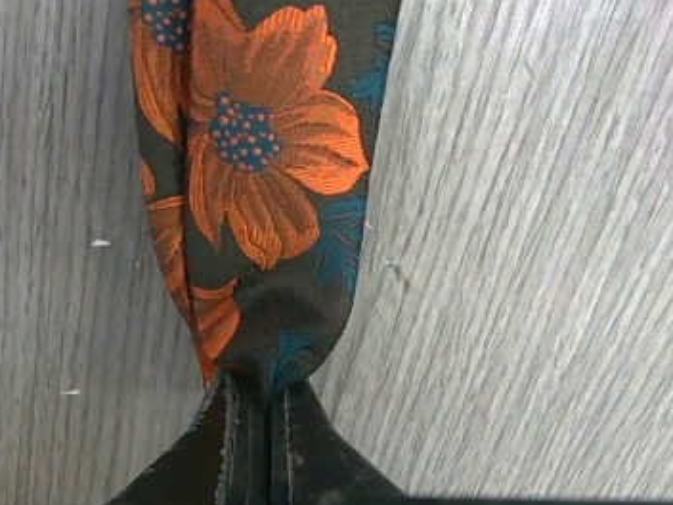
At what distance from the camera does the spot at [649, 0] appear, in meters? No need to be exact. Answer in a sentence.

The z-distance from the camera to the spot at [649, 0] is 0.13 m.

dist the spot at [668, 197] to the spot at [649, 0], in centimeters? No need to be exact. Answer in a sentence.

Taking depth into account, the spot at [668, 197] and the spot at [649, 0] are 4 cm apart.

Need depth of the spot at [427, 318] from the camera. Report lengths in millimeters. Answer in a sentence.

Relative to the camera, the spot at [427, 318] sits at a depth of 149 mm.

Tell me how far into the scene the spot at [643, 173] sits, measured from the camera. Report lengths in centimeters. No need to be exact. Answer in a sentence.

The distance from the camera to the spot at [643, 173] is 14 cm.

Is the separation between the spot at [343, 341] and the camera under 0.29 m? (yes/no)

yes

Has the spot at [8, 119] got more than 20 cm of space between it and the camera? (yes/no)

no

